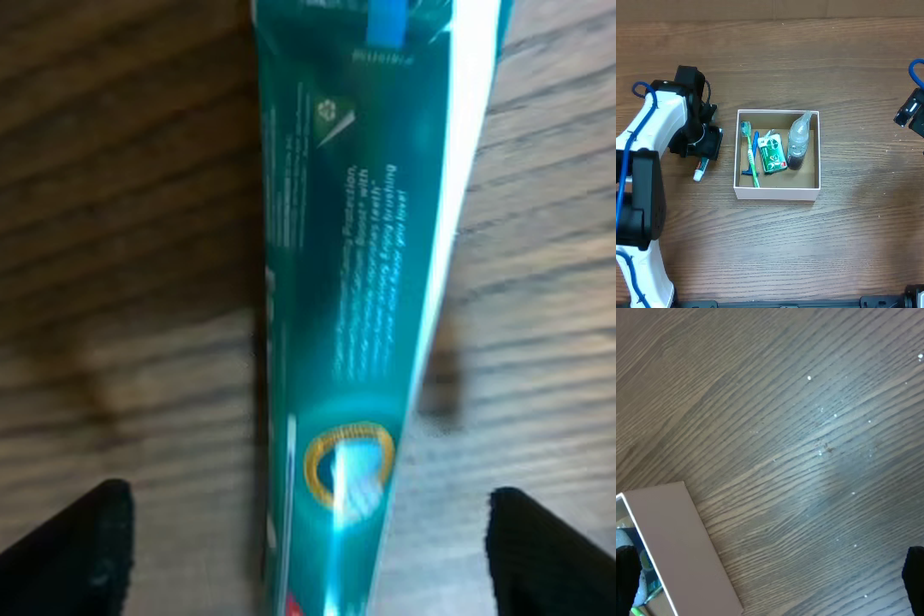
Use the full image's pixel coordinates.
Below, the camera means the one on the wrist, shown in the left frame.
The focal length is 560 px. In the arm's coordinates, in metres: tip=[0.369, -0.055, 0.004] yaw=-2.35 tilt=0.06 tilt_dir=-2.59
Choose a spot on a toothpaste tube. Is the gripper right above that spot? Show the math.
Toothpaste tube: at (347, 293)
Where the gripper would land: (310, 506)
Offset right in the image ≈ 0.004 m
Offset up in the image ≈ 0.041 m
Image right, in the arm's axes = (cos(yaw), sin(yaw)) = (cos(-2.35), sin(-2.35)) = (-0.703, -0.711)
Image up, in the arm's axes = (-sin(yaw), cos(yaw)) = (0.711, -0.703)
Move = offset right × image right + offset up × image up = 0.004 × (-0.703, -0.711) + 0.041 × (0.711, -0.703) = (0.026, -0.032) m
Goal = tip + move = (0.369, -0.055) + (0.026, -0.032) = (0.395, -0.087) m
Distance to move = √(0.026² + (-0.032)²) = 0.041 m
Lined up (within 0.02 m)? 0.041 ≥ 0.02, so no
